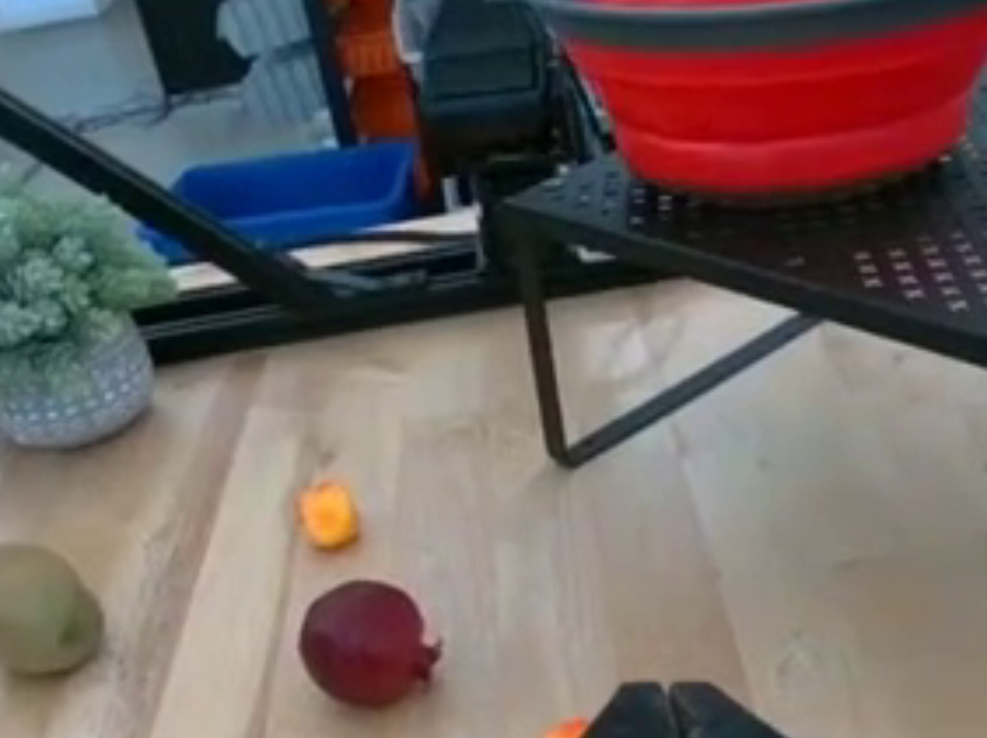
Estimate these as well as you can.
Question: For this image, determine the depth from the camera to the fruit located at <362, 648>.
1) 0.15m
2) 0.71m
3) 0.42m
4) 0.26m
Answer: 3) 0.42m

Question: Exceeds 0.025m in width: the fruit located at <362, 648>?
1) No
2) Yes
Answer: 2) Yes

